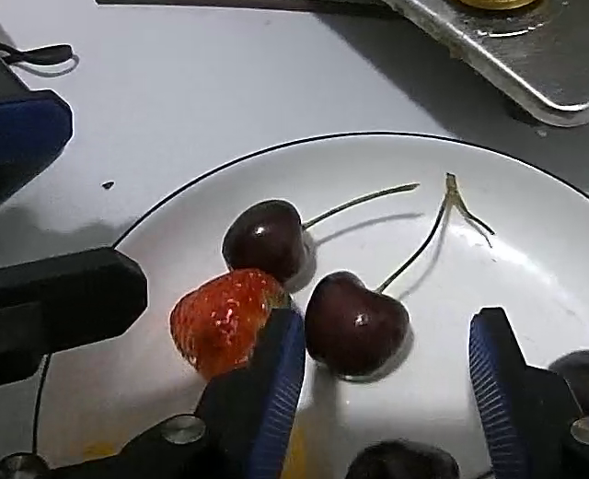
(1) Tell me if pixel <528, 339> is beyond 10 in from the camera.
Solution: no
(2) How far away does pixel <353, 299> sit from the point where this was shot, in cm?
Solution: About 15.0 cm.
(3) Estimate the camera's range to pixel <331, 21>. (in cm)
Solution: Maybe 27.4 cm.
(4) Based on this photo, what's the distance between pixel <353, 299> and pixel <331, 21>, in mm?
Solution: 177 mm or so.
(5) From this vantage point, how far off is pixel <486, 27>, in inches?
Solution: The camera is 6.3 in from pixel <486, 27>.
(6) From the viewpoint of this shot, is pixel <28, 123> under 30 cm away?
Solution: yes
